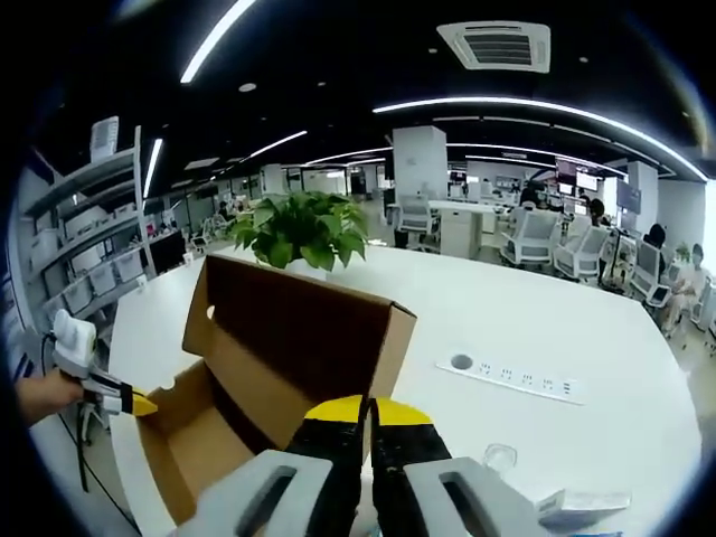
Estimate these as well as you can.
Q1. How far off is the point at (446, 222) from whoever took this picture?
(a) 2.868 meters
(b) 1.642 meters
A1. a

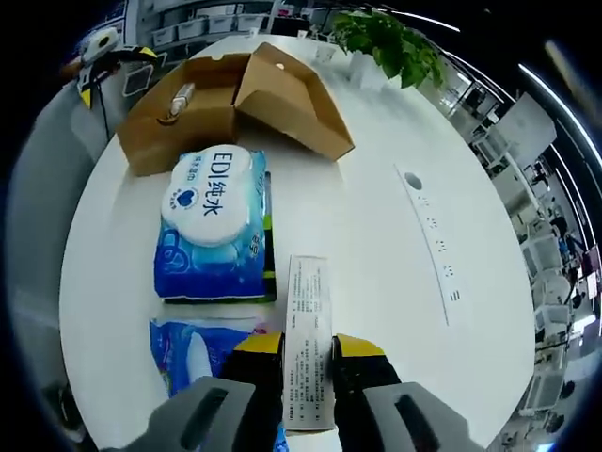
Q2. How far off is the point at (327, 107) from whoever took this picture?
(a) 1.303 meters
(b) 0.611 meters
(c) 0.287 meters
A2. c

